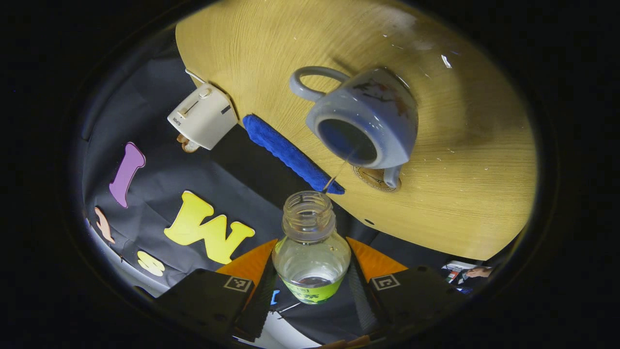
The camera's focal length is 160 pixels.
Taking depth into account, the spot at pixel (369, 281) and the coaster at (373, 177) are 0.205 m apart.
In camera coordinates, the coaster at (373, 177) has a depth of 0.245 m.
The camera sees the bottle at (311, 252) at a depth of 0.090 m.
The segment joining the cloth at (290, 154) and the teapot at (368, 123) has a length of 0.312 m.
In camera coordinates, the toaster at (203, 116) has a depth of 0.272 m.
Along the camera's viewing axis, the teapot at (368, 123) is 0.068 m out.
